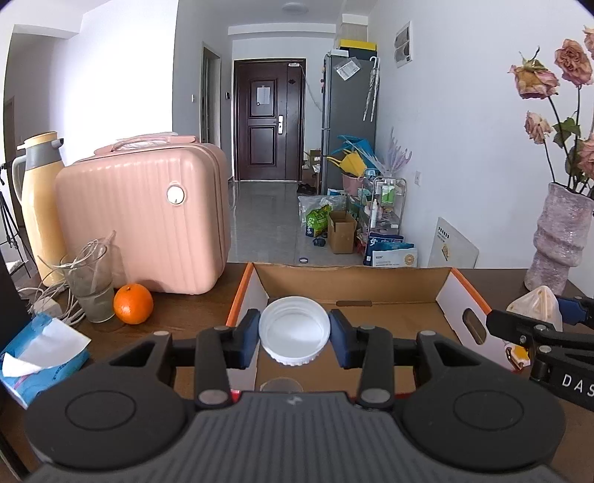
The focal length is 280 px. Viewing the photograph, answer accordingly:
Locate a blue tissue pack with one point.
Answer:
[41,353]

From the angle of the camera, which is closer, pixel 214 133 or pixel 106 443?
pixel 106 443

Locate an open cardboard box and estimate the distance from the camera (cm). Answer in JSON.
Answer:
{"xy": [353, 277], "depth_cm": 41.4}

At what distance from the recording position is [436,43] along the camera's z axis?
115.6 cm

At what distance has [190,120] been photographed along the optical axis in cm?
268.0

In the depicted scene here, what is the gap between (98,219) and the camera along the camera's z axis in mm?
358

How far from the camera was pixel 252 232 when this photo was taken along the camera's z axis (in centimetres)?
272.0

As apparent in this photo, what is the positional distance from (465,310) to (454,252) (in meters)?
0.999

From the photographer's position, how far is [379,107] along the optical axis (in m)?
2.508

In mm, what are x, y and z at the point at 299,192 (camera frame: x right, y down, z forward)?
(62, -796, 3963)

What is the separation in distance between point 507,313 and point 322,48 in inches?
187.72

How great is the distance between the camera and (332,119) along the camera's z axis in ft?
8.745

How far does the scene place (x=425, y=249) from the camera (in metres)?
1.568

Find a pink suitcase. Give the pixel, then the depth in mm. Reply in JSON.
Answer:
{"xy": [145, 219], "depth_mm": 362}

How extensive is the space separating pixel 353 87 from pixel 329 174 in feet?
3.247

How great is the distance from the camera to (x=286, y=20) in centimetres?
311.0

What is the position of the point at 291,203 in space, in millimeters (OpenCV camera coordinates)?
(-51, -587, 3618)

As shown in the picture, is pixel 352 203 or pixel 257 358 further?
pixel 352 203

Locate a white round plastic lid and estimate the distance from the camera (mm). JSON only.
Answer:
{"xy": [294, 334], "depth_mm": 136}

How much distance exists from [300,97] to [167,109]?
2.565 m

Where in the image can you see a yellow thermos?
(37, 201)

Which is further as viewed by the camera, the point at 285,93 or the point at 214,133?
the point at 285,93
